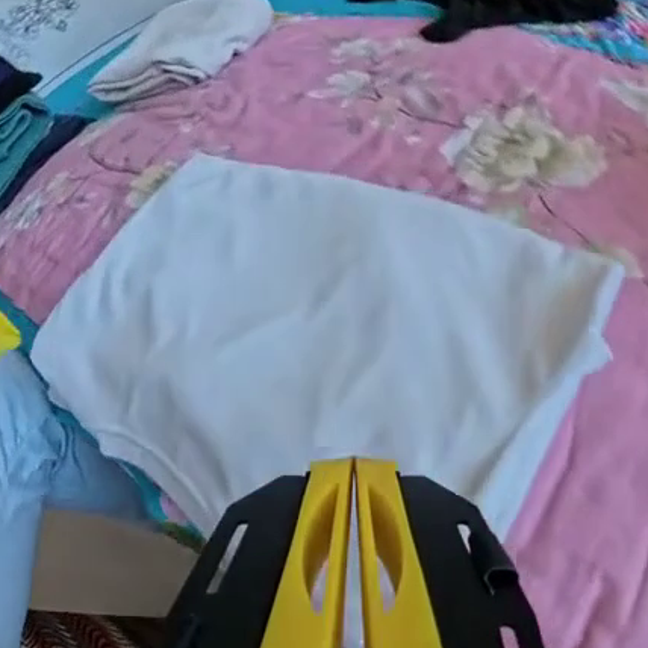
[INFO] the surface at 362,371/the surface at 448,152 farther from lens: The surface at 448,152.
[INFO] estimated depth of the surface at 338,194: 461 mm.
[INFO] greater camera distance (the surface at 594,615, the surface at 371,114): The surface at 371,114.
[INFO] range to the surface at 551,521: 234 mm.
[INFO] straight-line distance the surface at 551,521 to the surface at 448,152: 419 mm.
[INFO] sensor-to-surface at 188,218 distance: 499 mm.
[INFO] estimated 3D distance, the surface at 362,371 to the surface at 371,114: 412 mm.
